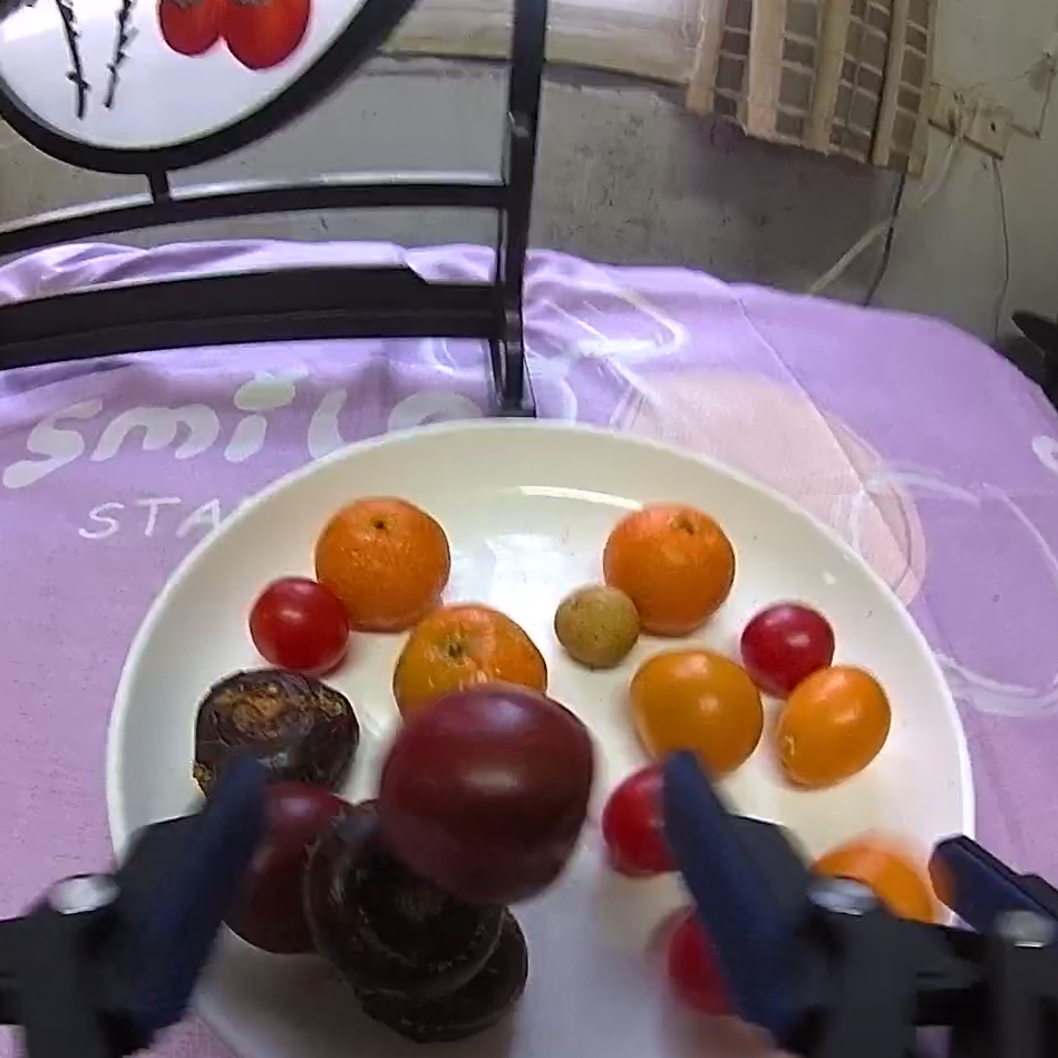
Reading the image from right to left, which do you come to first, the dark red fruit at <485, 780> or the dark red tomato at <300, 620>? -> the dark red fruit
Does `assert z(the dark red tomato at <300, 620>) >= z(the dark red fruit at <485, 780>)` pass, with z the distance along the camera's optical axis? -> yes
Would moving the gripper rightward in the image take it from the dark red tomato at <300, 620> toward the dark red fruit at <485, 780>? -> yes
If the dark red fruit at <485, 780> were moved to exactly where the dark red tomato at <300, 620> is, would it look bigger in the photo? -> no
